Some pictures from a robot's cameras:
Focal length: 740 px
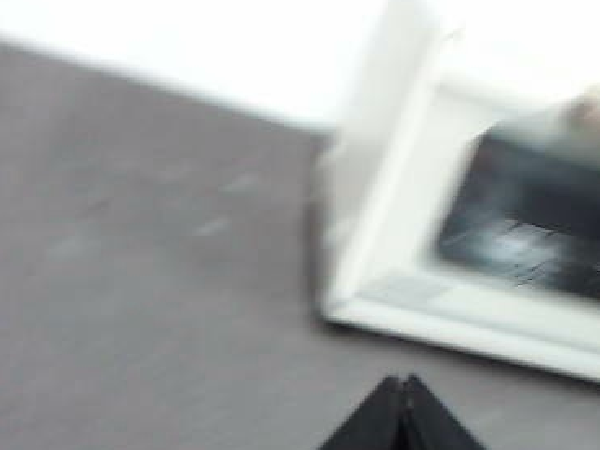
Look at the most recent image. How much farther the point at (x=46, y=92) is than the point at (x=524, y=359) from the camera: 195 millimeters.
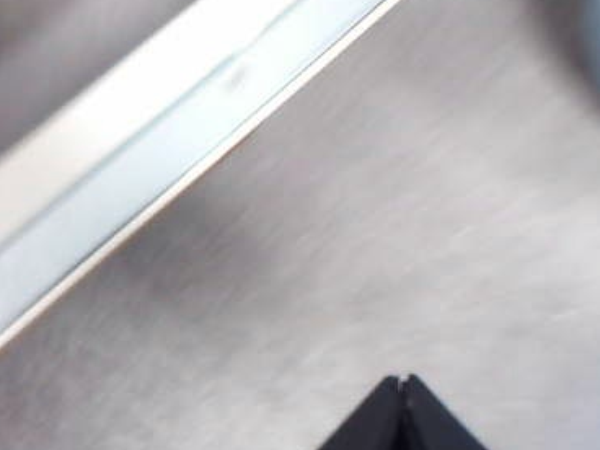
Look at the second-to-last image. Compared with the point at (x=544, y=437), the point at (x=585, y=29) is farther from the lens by 306 millimeters.
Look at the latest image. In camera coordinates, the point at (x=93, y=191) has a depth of 239 millimeters.
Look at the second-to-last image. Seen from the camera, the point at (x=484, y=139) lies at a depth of 385 millimeters.
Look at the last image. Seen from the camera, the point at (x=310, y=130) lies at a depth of 299 millimeters.
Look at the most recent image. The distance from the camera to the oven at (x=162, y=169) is 242 millimeters.
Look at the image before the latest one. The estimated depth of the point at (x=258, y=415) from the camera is 382 millimeters.
